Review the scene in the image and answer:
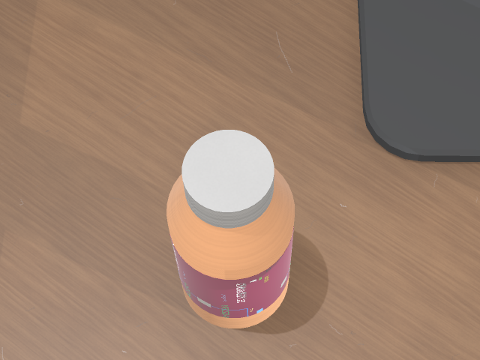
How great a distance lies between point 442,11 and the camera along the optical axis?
0.428 meters

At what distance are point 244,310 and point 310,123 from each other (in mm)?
105

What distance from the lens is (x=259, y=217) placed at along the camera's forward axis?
298 mm

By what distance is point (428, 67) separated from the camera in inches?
16.31

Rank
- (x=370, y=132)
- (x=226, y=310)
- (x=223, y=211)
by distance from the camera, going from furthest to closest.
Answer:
1. (x=370, y=132)
2. (x=226, y=310)
3. (x=223, y=211)

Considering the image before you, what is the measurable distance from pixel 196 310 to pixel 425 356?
0.096 m

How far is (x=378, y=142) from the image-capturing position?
0.405 meters

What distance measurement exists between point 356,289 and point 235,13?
0.500 ft

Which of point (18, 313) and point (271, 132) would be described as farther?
point (271, 132)

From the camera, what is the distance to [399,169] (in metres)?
0.403

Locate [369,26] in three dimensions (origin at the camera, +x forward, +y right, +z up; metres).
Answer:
(0.425, 0.061, 0.073)

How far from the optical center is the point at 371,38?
0.422 meters

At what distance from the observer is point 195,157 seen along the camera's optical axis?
29.2cm

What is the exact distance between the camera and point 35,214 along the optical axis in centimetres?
39.6

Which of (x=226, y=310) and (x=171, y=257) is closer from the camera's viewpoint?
(x=226, y=310)

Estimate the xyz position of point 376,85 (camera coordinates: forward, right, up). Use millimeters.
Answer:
(410, 62, 43)

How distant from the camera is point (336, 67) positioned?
42.7 centimetres

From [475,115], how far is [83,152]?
17.8 cm

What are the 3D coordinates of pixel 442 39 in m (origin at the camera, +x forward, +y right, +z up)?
(0.421, 0.095, 0.066)

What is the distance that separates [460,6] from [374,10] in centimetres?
4.1

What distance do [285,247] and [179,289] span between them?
7.7 centimetres

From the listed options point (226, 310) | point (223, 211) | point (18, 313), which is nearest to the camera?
point (223, 211)

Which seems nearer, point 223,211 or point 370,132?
point 223,211
